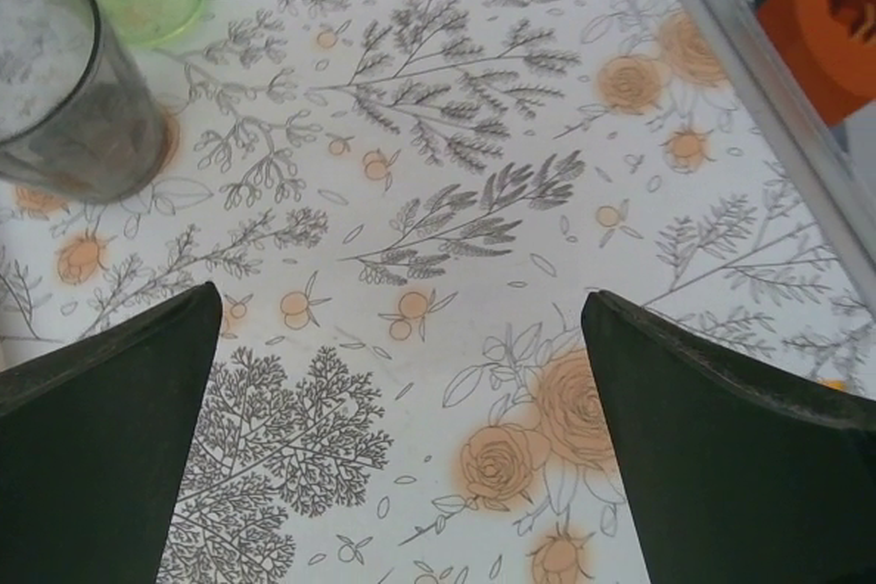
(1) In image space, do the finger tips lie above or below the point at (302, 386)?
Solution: above
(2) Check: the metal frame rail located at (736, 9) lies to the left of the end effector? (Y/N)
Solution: N
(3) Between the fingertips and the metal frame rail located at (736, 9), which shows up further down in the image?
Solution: the fingertips
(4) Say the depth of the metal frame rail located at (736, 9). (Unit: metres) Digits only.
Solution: 0.30
